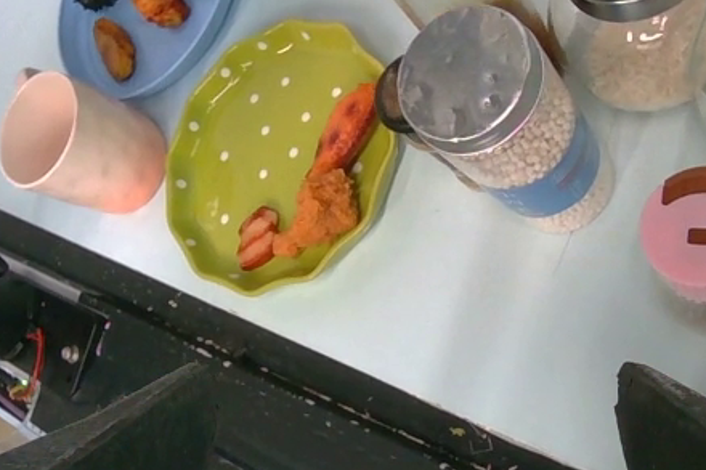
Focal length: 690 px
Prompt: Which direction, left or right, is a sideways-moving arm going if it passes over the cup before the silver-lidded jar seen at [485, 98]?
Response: right

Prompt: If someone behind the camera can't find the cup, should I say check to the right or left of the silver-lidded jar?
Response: left

